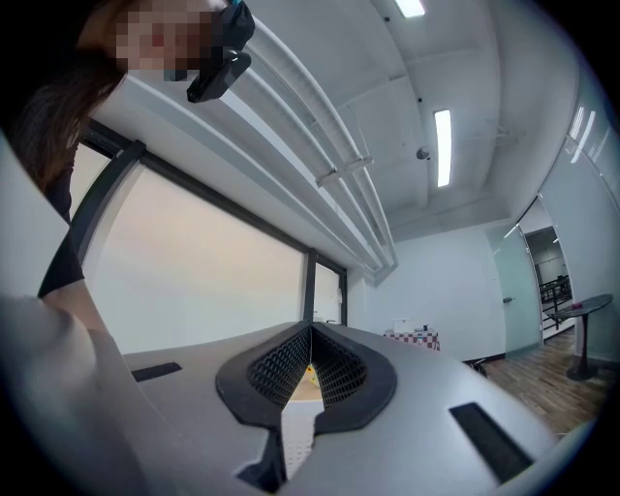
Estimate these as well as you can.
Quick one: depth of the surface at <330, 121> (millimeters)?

616

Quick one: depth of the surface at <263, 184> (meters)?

0.824

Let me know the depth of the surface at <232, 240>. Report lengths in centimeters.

97.6

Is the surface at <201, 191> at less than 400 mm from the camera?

no

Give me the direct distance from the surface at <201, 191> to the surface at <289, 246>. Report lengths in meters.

0.899

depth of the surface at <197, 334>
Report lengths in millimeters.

650

